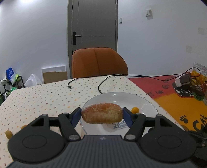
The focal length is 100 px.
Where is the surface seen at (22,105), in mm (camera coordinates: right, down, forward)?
(-325, 78, 286)

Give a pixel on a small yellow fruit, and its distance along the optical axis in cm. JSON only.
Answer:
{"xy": [135, 109], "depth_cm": 26.0}

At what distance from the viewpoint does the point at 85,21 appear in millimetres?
1345

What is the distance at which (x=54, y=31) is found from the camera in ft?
4.128

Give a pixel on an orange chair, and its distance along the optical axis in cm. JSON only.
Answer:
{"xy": [98, 62], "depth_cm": 71.7}

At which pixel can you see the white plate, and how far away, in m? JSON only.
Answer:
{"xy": [146, 103], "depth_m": 0.270}

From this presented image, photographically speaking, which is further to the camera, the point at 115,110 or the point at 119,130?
the point at 119,130

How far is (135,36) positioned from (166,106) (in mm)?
1130

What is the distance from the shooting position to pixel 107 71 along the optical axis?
748 mm

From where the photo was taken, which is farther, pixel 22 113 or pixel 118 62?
pixel 118 62

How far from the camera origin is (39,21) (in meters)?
1.078

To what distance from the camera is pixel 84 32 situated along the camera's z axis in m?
1.423

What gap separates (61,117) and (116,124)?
18.4 centimetres

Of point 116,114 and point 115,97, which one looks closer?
point 116,114

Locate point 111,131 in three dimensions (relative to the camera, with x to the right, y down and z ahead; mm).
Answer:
(22, 112, 218)

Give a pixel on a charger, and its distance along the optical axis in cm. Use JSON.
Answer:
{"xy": [182, 80], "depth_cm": 41.7}

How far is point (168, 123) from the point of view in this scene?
7.0cm

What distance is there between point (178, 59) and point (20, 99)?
111.6cm

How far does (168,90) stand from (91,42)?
1.458 meters

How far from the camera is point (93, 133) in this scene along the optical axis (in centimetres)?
19.1

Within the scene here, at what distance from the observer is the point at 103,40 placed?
1.579 m
